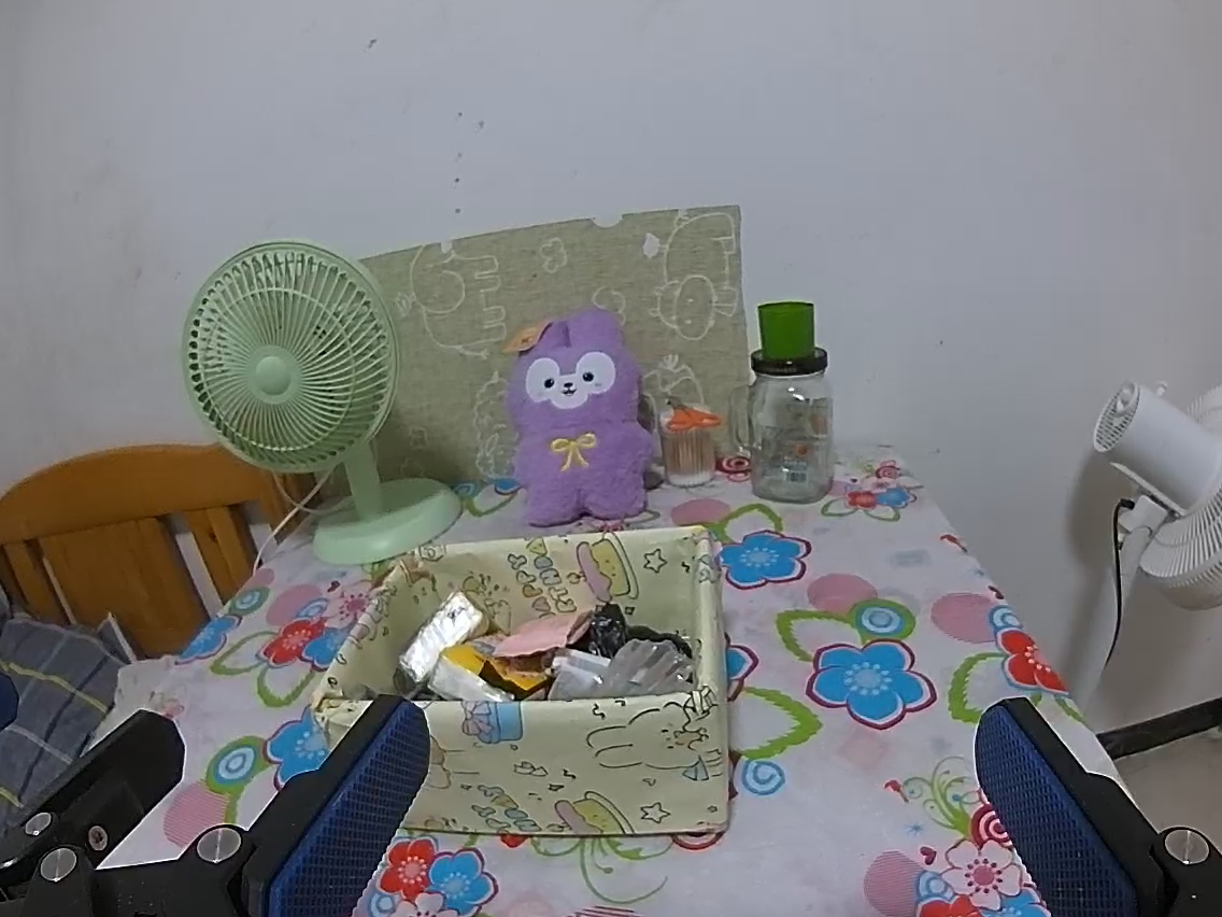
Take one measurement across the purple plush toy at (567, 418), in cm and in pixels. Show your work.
True size ≈ 12.5 cm
Edge pixels: (513, 424), (637, 411)
Size in pixels = √((637 − 513)² + (424 − 411)²) = 125 px
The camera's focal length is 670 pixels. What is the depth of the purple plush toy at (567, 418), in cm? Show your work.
Distance = focal length × true size ÷ size in pixels = 670 × 12.5 ÷ 125 = 67.0 cm
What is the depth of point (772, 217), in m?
0.653
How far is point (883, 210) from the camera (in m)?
0.650
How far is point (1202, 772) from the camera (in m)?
1.001
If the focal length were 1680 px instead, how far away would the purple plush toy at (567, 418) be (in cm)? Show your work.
Distance = focal length × true size ÷ size in pixels = 1680 × 12.5 ÷ 125 = 168.0 cm
